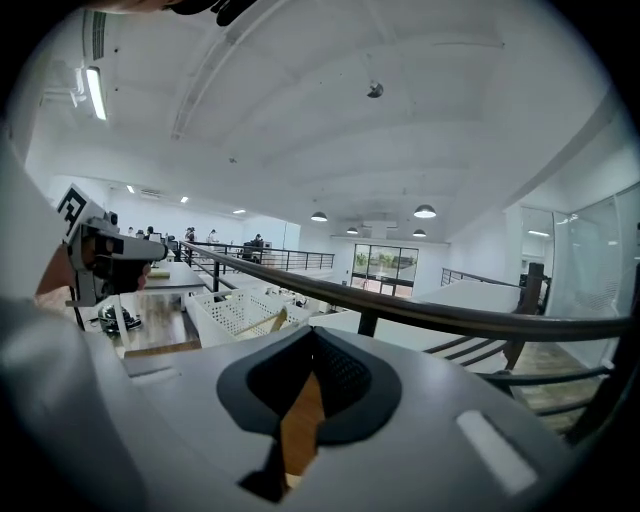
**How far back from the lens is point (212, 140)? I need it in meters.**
roughly 2.752 meters

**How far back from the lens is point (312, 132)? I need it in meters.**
roughly 2.712 meters

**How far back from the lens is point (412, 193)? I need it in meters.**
roughly 4.269 meters

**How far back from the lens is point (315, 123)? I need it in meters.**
roughly 2.446 meters

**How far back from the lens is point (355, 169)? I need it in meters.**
roughly 3.836 meters

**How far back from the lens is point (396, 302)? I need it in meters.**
roughly 0.439 meters

